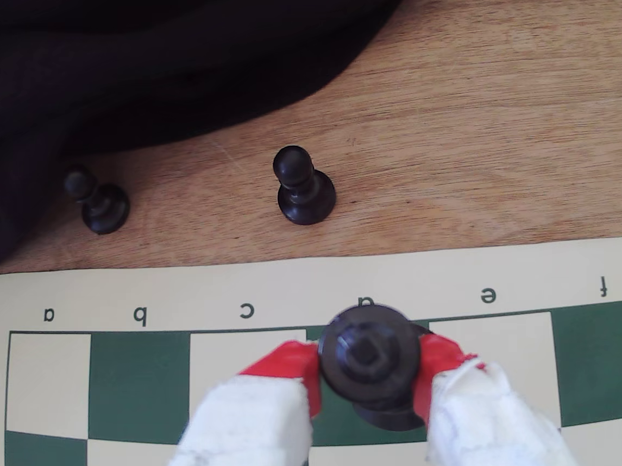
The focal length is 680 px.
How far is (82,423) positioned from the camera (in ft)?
0.666

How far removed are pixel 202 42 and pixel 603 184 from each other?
5.46 inches

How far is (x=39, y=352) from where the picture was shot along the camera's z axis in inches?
8.48

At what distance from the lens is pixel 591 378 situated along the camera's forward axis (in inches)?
7.17

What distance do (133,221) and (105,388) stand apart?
0.198ft

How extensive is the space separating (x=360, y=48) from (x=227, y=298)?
0.103 m

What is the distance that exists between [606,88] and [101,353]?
7.89 inches

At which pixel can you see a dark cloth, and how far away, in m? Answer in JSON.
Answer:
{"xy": [30, 59], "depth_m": 0.187}

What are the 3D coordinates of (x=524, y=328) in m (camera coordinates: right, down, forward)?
(0.064, 0.029, 0.192)

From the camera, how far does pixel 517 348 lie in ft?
0.623

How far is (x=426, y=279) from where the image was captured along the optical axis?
20.3cm

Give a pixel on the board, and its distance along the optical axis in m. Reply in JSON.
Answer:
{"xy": [200, 290], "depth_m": 0.214}

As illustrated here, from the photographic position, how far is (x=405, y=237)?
210mm

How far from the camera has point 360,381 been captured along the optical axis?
0.118 metres

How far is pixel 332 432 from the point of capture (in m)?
0.190

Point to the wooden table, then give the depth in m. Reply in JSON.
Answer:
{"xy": [595, 115], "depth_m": 0.216}

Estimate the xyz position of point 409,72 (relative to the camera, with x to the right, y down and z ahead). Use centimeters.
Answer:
(3.5, -5.8, 23.4)
